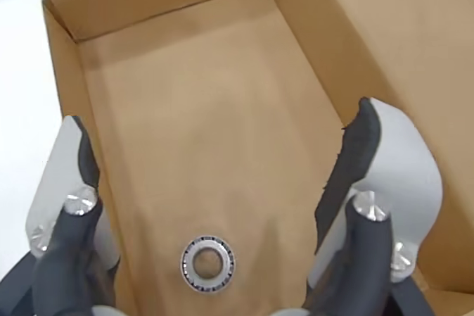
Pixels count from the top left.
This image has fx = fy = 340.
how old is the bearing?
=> Can't tell its age from a photo.
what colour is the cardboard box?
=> It's brown.
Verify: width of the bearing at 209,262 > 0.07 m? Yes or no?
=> No.
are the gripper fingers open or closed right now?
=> They're open, with a wide gap between them.
